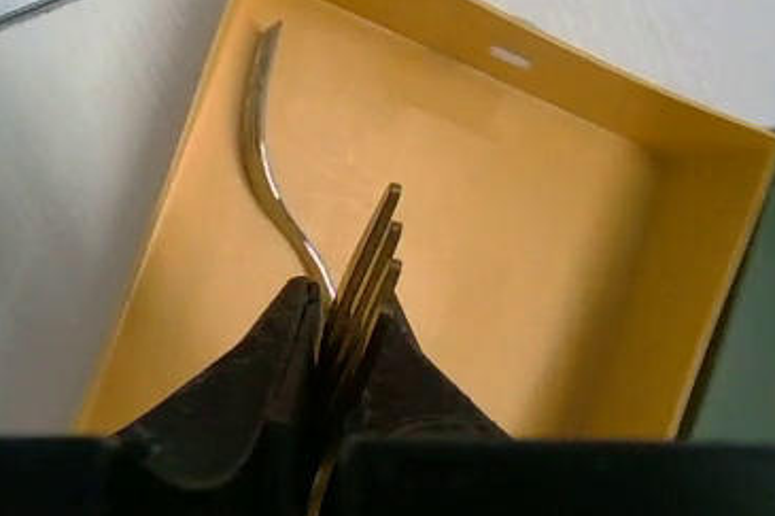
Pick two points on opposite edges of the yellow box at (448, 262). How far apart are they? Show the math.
Real size ≈ 18.6 cm
Opposite edges: (175, 159), (699, 358)
Size in pixels = √((699 - 175)² + (358 - 159)²) = 561 px
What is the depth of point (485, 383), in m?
0.31
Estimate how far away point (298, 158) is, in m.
0.29
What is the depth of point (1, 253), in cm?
26.8
